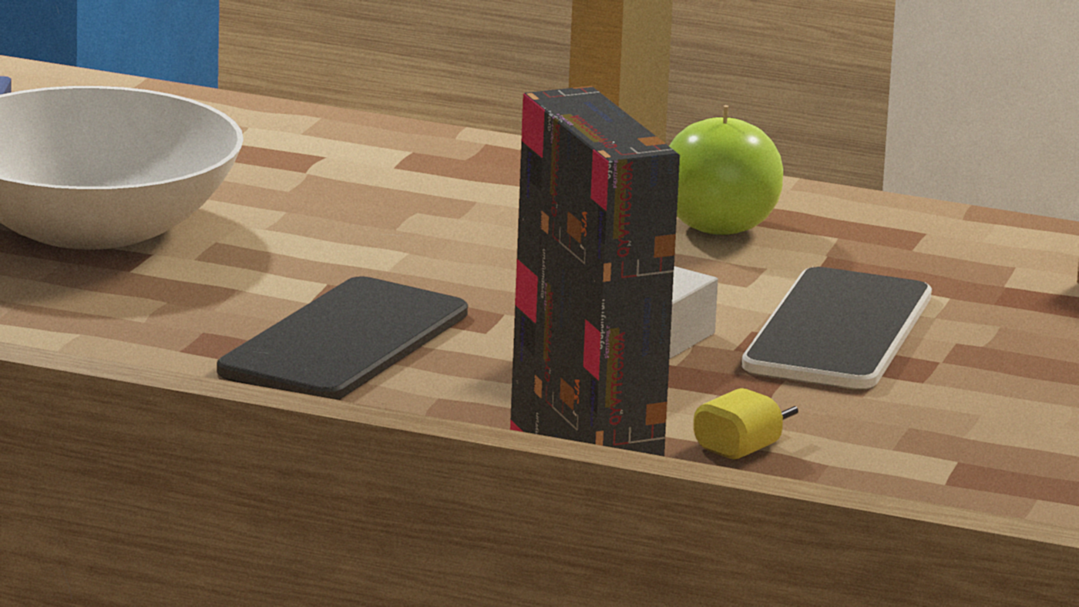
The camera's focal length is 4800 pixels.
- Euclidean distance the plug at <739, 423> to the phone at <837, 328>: 0.2 meters.
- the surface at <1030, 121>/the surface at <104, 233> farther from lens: The surface at <1030, 121>.
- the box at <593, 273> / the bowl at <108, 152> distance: 0.5 meters.
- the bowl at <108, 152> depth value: 2.7 meters.
